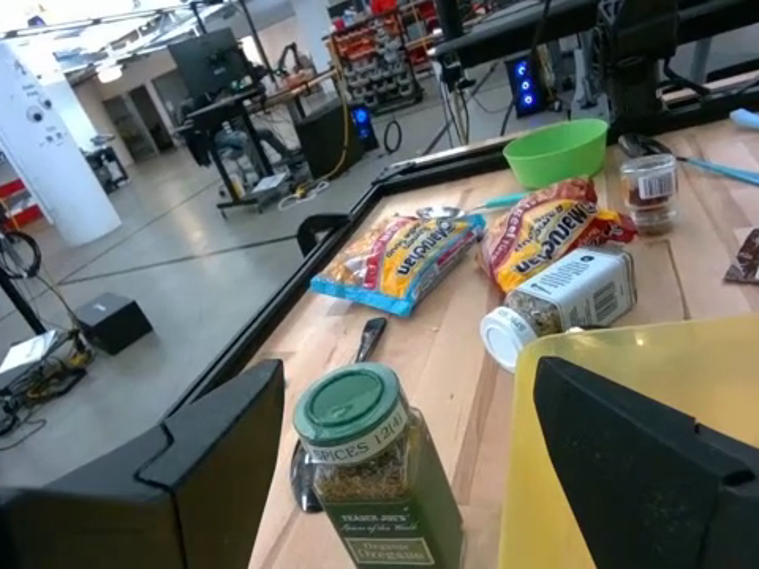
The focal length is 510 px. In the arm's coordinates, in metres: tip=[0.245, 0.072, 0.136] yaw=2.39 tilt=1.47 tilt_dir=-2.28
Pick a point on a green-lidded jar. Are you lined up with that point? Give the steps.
Green-lidded jar: at (381, 487)
Going straight down, the gripper lands: below the picture
Offset right in the picture ≈ -0.035 m
Offset up in the picture ≈ 0.056 m
Picture right, in the arm's axes = (cos(yaw), sin(yaw)) = (cos(2.39), sin(2.39)) = (-0.731, 0.683)
Picture up, in the arm's axes = (-sin(yaw), cos(yaw)) = (-0.683, -0.731)
Move = offset right * picture right + offset up * picture up = -0.035 * (-0.731, 0.683) + 0.056 * (-0.683, -0.731) = (-0.013, -0.065) m
Target = tip + move = (0.245, 0.072) + (-0.013, -0.065) = (0.232, 0.007) m
Distance to move = sqrt((-0.013)^2 + (-0.065)^2) = 0.066 m
Lined up (within 0.02 m)? 0.066 >= 0.02, so no
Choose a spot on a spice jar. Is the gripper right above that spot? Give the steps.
Spice jar: at (582, 293)
Going straight down, the gripper lands: below the picture
Offset right in the picture ≈ 0.093 m
Offset up in the picture ≈ 0.202 m
Picture right, in the arm's axes = (cos(yaw), sin(yaw)) = (cos(2.39), sin(2.39)) = (-0.731, 0.683)
Picture up, in the arm's axes = (-sin(yaw), cos(yaw)) = (-0.683, -0.731)
Move = offset right * picture right + offset up * picture up = 0.093 * (-0.731, 0.683) + 0.202 * (-0.683, -0.731) = (-0.206, -0.084) m
Target = tip + move = (0.245, 0.072) + (-0.206, -0.084) = (0.039, -0.012) m
Distance to move = sqrt((-0.206)^2 + (-0.084)^2) = 0.222 m
Lined up (within 0.02 m)? 0.222 >= 0.02, so no
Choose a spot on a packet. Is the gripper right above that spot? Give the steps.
Packet: at (396, 261)
Going straight down, the gripper lands: below the picture
Offset right in the picture ≈ -0.024 m
Offset up in the picture ≈ 0.339 m
Picture right, in the arm's axes = (cos(yaw), sin(yaw)) = (cos(2.39), sin(2.39)) = (-0.731, 0.683)
Picture up, in the arm's axes = (-sin(yaw), cos(yaw)) = (-0.683, -0.731)
Move = offset right * picture right + offset up * picture up = -0.024 * (-0.731, 0.683) + 0.339 * (-0.683, -0.731) = (-0.214, -0.264) m
Target = tip + move = (0.245, 0.072) + (-0.214, -0.264) = (0.031, -0.192) m
Distance to move = sqrt((-0.214)^2 + (-0.264)^2) = 0.340 m
Lined up (within 0.02 m)? 0.340 >= 0.02, so no
